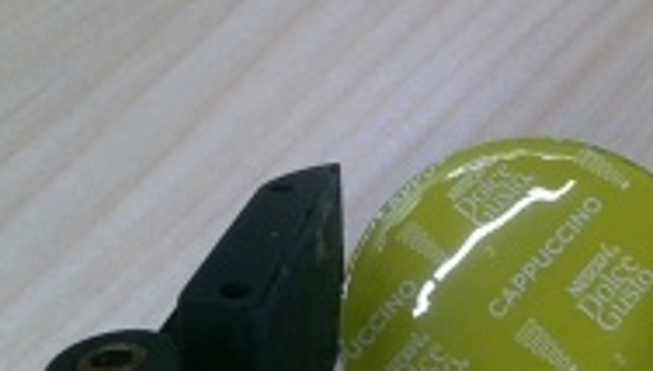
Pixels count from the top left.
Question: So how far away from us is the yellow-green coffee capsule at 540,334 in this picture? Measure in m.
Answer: 0.08

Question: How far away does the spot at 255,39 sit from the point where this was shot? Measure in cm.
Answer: 18

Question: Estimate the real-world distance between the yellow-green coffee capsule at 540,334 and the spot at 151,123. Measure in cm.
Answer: 11

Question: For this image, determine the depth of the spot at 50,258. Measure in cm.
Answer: 16

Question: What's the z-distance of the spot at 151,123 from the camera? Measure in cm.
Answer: 17

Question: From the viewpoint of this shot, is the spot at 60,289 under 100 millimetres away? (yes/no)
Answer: No

